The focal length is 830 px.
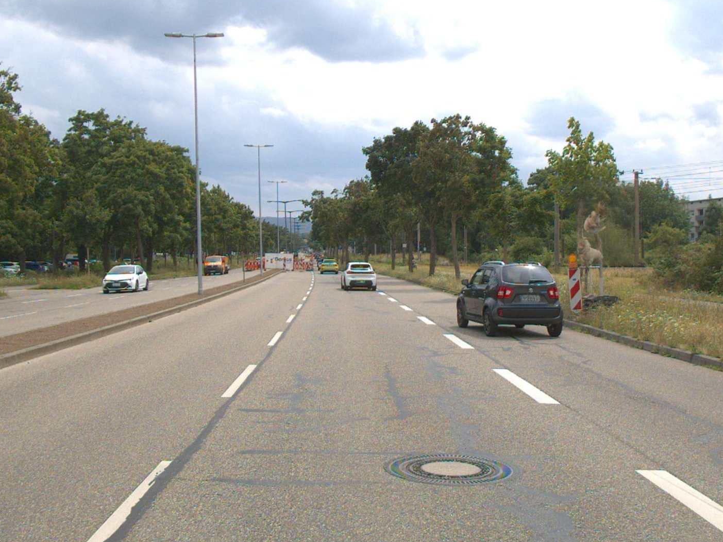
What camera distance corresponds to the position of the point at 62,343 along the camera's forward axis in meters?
14.4

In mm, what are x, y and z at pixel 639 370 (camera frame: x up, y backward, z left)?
(-1430, -12534, -4201)

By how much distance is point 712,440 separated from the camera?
301 inches

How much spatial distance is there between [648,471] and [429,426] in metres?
2.23

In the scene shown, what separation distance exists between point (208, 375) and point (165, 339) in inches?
219

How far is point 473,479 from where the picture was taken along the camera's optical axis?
20.1 ft

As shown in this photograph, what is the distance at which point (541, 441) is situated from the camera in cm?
748

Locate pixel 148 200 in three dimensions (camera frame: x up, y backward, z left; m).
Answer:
(5.64, -69.36, 17.71)

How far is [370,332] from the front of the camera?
1839 cm

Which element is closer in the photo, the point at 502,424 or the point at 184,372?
the point at 502,424

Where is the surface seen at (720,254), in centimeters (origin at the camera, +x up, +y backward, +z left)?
(84, -4361, -1888)

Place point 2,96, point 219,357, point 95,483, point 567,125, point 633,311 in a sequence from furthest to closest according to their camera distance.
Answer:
point 2,96
point 567,125
point 633,311
point 219,357
point 95,483

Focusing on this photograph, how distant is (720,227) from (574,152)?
2457cm

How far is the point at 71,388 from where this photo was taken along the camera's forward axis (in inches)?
408

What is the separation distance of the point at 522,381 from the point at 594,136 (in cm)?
1495

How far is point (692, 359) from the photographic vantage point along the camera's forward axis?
45.2ft

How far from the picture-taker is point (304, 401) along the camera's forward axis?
9382 mm

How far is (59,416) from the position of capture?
8.59 metres

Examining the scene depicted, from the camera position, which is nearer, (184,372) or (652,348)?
(184,372)

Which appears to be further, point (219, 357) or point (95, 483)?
point (219, 357)

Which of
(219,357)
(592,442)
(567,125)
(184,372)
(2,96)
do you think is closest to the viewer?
(592,442)

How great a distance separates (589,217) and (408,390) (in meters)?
12.7

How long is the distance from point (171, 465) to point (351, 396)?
358 cm
